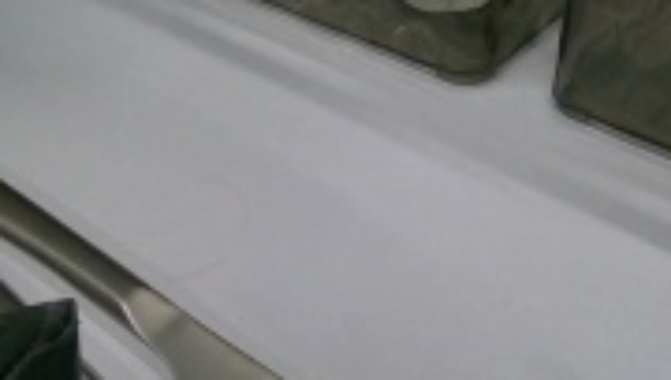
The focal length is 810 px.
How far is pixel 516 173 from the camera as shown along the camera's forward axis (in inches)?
8.39

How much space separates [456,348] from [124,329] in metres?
0.075

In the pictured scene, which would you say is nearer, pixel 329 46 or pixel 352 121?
pixel 352 121

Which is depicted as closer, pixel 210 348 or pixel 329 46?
pixel 210 348

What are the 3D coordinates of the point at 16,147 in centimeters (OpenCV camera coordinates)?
(-9.3, -1.2, 23.8)

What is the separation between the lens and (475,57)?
9.45 inches

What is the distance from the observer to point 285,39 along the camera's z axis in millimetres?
273

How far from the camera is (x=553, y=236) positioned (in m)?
0.195

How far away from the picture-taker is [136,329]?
18.0cm

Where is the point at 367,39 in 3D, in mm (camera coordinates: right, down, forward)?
(10, -47, 261)

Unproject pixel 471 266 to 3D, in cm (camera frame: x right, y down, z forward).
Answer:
(3.2, 1.8, 18.9)

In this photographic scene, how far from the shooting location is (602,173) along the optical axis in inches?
8.29

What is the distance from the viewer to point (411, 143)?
0.226 metres

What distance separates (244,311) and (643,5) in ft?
0.389

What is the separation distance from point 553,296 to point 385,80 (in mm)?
95

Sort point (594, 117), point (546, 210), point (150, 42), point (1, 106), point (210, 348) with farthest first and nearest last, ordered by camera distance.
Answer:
point (150, 42) → point (1, 106) → point (594, 117) → point (546, 210) → point (210, 348)

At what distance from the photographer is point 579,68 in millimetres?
222

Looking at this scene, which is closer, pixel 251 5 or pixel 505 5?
pixel 505 5

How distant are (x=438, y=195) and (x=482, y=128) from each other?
31mm

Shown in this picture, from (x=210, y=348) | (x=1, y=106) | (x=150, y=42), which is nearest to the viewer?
(x=210, y=348)

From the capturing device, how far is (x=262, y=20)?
0.925 ft

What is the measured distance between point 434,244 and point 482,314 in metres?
0.025

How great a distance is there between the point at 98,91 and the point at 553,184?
0.464 ft
